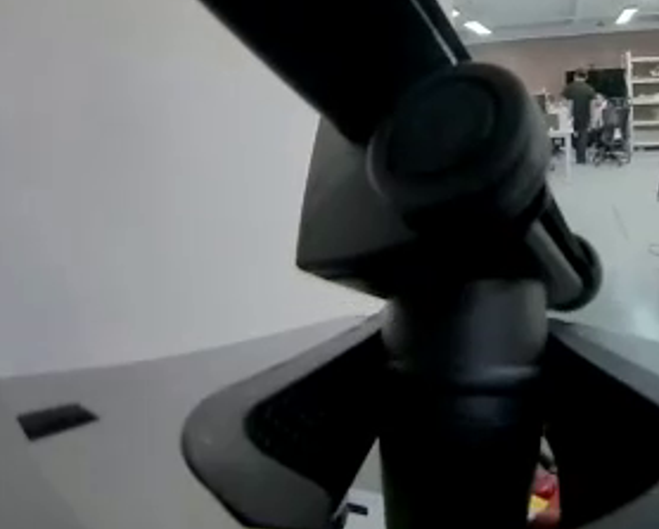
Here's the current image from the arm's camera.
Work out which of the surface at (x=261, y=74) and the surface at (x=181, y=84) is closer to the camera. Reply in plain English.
Of the surface at (x=181, y=84) and the surface at (x=261, y=74), the one nearer the lens is the surface at (x=181, y=84).
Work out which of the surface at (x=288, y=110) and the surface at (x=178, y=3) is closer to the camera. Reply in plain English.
Of the surface at (x=178, y=3) and the surface at (x=288, y=110), the one nearer the lens is the surface at (x=178, y=3).
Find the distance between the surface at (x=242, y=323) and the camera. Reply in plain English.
Judging by eye, the surface at (x=242, y=323) is 47.2 inches from the camera.
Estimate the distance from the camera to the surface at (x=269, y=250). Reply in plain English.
The estimated depth of the surface at (x=269, y=250) from the camera is 49.2 inches.
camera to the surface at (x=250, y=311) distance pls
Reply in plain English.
The distance between the lens and the surface at (x=250, y=311) is 48.0 inches.
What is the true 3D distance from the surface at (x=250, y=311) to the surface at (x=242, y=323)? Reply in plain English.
From the surface at (x=250, y=311) to the surface at (x=242, y=323) it is 1.7 inches.
